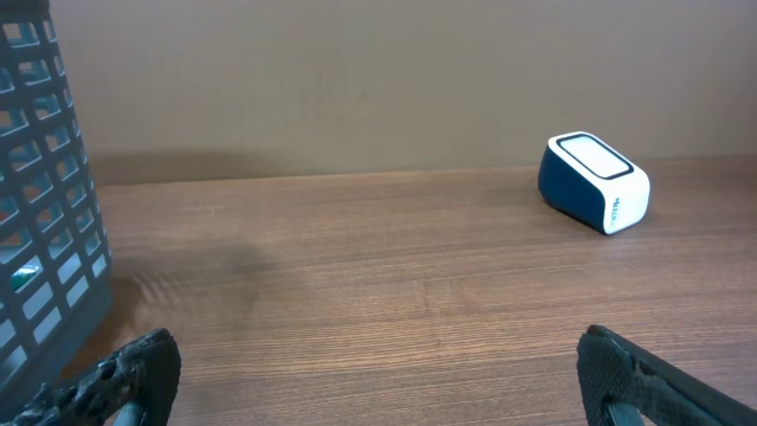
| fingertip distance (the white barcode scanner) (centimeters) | 44.1 |
